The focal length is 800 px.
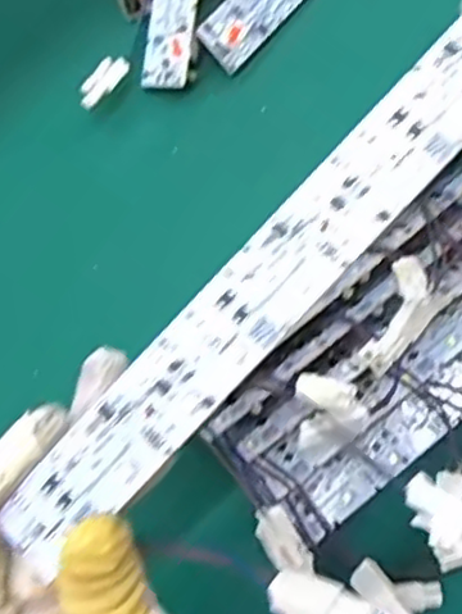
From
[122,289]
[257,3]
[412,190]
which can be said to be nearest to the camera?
[412,190]

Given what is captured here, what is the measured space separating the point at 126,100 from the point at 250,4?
2.78 inches

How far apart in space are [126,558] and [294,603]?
0.043m

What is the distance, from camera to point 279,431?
0.321 m

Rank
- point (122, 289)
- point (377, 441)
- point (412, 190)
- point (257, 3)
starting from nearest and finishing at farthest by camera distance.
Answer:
1. point (412, 190)
2. point (377, 441)
3. point (257, 3)
4. point (122, 289)

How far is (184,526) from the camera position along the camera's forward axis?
0.432 meters

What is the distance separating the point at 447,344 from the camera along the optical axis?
0.320 meters

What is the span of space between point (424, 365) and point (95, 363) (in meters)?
0.139

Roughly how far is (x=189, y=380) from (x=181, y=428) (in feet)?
0.040

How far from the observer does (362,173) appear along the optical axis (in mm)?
202

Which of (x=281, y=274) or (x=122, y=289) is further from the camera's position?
(x=122, y=289)

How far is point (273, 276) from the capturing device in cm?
20.3

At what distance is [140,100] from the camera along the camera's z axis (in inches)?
14.41

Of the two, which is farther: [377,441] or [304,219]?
[377,441]

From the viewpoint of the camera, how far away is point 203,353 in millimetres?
206

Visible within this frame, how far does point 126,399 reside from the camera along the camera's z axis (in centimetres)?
21.0

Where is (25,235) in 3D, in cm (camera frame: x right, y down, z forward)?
(-12.8, -4.6, 51.5)

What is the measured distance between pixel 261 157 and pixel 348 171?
0.171 m

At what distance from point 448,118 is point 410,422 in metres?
0.157

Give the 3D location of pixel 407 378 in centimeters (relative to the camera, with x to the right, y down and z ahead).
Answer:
(7.1, 2.9, 31.7)

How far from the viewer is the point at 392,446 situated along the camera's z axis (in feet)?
1.047

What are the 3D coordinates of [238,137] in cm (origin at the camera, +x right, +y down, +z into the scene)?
(0.4, -7.8, 36.6)

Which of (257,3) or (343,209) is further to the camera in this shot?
(257,3)
